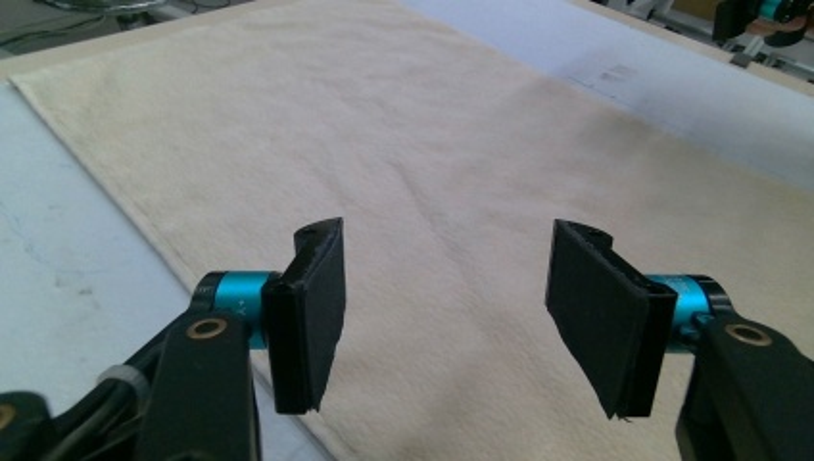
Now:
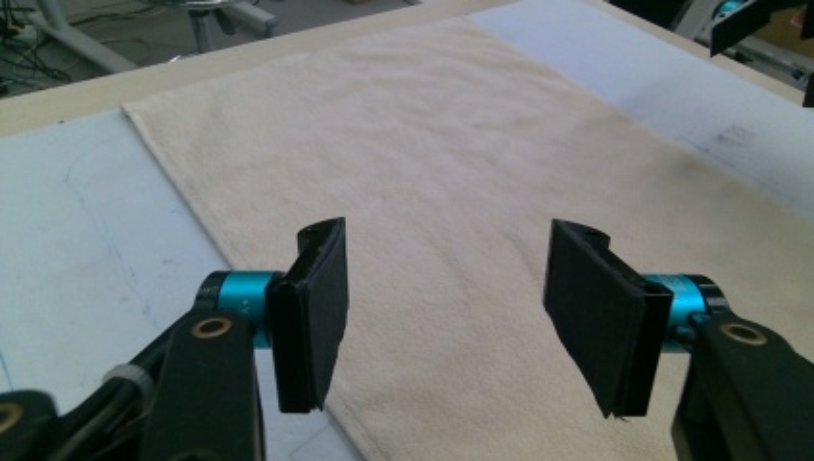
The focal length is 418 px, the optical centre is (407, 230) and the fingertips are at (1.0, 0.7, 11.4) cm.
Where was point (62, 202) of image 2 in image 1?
out of view
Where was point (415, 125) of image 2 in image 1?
[312, 80]
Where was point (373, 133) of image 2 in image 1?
[269, 88]
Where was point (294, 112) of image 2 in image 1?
[191, 75]
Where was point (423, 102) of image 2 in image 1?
[320, 61]
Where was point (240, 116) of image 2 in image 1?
[135, 81]
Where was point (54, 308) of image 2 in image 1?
out of view
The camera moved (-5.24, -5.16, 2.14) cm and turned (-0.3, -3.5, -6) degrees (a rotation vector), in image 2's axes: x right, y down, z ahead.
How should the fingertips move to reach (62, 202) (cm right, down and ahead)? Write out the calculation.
Same point in image 1: out of view, so can't triangulate
Depth by eye ≈ 23.1 cm
Right of the camera ≈ -19.3 cm
Down from the camera ≈ -1.6 cm
From the fingertips = (right, down, depth) - fingertips = (-19.3, -1.6, 23.1) - (1.0, 0.7, 11.4) = (-20.3, -2.3, 11.7) cm
Would closing now pinch that exact spot? no
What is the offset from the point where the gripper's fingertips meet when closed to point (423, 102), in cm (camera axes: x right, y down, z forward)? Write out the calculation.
Same point in image 1: (320, 61)
Lens distortion: small
With the camera's turn undone = (320, 61) rotated by (0.3, 3.5, 6) degrees = (364, 53)
Disparity in x = 364 - 423 = -59 px
Pixels from centre = 364 - 407 = -43 px
Depth = (focal length × move right - pixels from centre × move ahead) / disparity = (418 × (-5.24) - (-43) × 2.14) / (-59) = (-2190.32 - (-92.02)) / (-59) = -2098.3 / (-59) = 35.6 cm
Right of the camera = (x - centre x) × depth / focal length = (423 - 407) × 35.6 / 418 = 1.4 cm
Down from the camera = (y - centre y) × depth / focal length = (102 - 230) × 35.6 / 418 = -10.9 cm
From the fingertips = (right, down, depth) - fingertips = (1.4, -10.9, 35.6) - (1.0, 0.7, 11.4) = (0.4, -11.6, 24.2) cm
Would closing now pinch that exact spot? no
